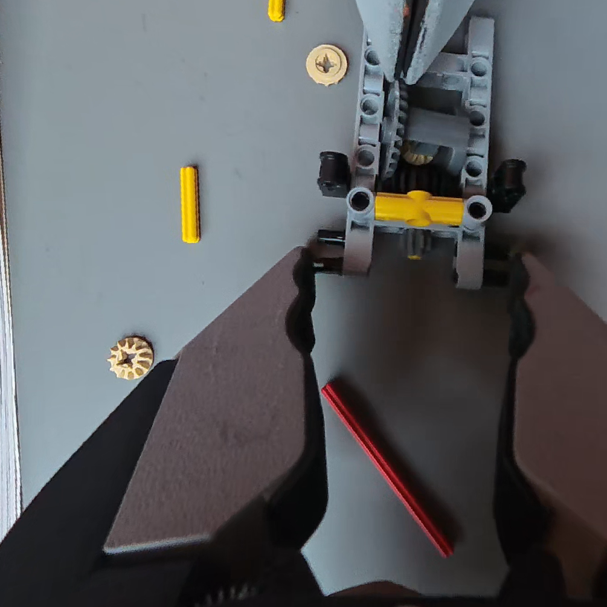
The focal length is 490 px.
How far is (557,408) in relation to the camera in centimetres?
7.4

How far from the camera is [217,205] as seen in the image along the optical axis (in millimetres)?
165

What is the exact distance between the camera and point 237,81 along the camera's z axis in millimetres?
165

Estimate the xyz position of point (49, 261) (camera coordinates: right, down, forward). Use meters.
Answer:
(-0.075, -0.014, 0.175)

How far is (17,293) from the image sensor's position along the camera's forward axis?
176 mm

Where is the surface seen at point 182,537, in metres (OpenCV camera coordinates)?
(-0.014, 0.030, 0.068)

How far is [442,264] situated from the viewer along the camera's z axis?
0.149 meters

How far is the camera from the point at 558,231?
142mm

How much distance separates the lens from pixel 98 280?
171mm

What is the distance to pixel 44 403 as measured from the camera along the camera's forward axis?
6.82 inches

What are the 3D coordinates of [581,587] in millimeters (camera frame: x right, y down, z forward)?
(38, 39, 60)

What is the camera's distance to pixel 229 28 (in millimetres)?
166
